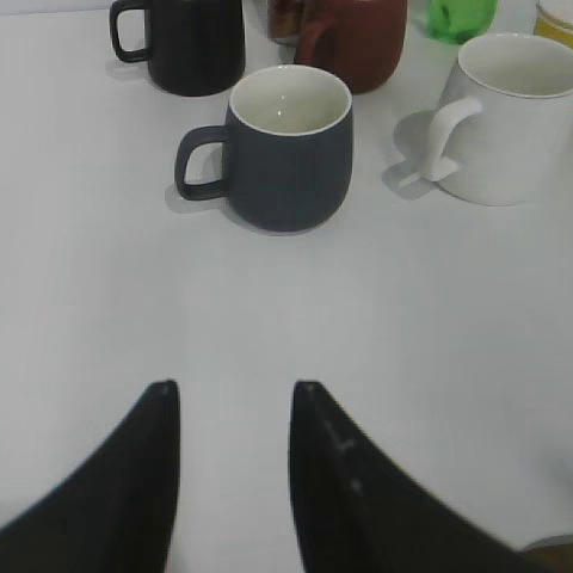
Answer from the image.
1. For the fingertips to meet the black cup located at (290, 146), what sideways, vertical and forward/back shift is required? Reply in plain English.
Should be 3.8 cm right, 1.4 cm up and 25.2 cm forward.
